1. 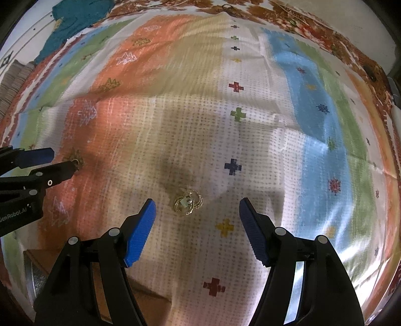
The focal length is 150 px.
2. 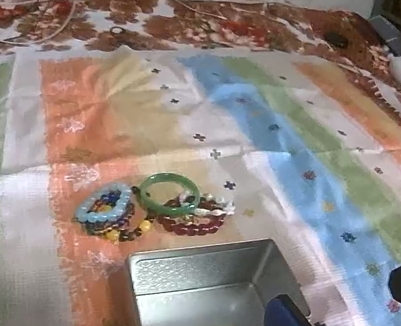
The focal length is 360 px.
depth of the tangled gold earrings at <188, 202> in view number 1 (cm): 13.2
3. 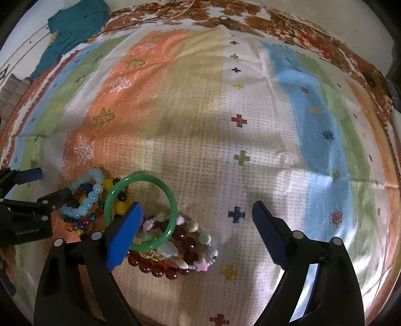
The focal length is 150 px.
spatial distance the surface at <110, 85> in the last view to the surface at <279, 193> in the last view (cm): 29.2
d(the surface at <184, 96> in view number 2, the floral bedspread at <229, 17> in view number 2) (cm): 52.8
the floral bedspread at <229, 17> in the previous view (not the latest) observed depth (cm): 103.9
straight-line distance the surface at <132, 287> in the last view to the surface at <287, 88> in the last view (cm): 35.0
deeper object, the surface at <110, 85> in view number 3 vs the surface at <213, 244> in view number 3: surface at <110, 85> in view number 3
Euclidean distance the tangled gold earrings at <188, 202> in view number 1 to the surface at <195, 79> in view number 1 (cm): 14.9
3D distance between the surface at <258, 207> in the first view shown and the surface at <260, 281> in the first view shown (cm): 7.1
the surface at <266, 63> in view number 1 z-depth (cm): 20.2
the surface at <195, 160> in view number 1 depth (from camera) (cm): 14.5
